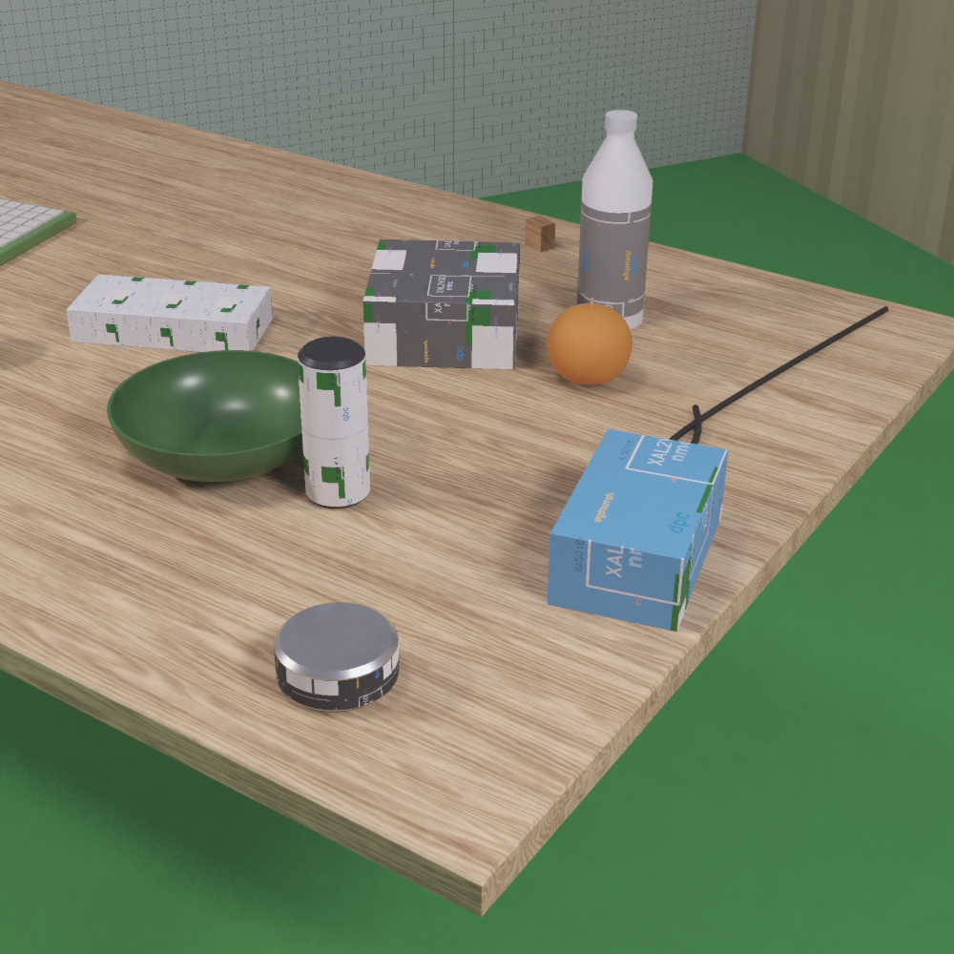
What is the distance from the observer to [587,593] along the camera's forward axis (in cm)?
109.9

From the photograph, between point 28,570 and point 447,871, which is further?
point 28,570

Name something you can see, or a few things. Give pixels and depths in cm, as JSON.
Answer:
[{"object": "box", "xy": [637, 529], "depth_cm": 108.7}, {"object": "bowl", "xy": [211, 414], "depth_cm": 134.2}]

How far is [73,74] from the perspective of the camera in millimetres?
3567

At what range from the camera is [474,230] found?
1.735 metres

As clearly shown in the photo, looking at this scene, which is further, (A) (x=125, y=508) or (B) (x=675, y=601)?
(A) (x=125, y=508)

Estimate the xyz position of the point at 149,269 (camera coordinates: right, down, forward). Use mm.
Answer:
(-356, -225, 1633)

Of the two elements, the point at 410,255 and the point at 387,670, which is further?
the point at 410,255

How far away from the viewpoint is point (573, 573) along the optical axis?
1.094m

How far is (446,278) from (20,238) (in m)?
0.528

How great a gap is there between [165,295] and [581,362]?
0.428 metres

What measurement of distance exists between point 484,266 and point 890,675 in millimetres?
1277

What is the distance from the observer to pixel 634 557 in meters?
1.069

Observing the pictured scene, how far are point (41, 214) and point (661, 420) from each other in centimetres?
80.1

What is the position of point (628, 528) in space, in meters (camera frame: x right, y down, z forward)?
(0.109, 0.037, 1.089)

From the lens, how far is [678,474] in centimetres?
115.3

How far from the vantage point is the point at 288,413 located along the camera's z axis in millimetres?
1330

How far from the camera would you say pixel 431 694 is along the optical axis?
40.49 inches
